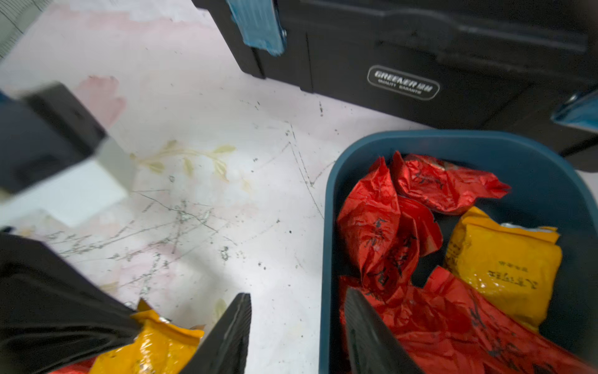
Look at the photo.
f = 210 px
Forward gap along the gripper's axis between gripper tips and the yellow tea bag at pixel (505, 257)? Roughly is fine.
4 centimetres

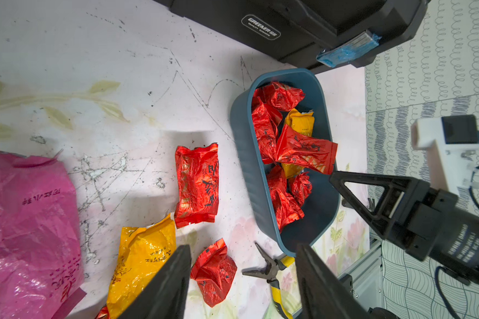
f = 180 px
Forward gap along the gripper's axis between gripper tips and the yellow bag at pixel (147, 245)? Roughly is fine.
6 centimetres

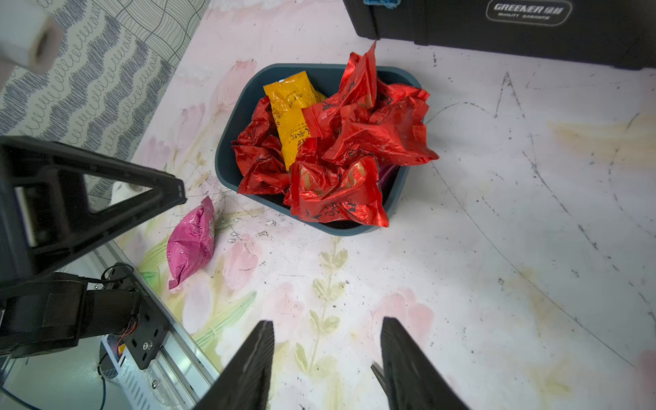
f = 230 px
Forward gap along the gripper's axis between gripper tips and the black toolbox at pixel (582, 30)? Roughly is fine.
17 centimetres

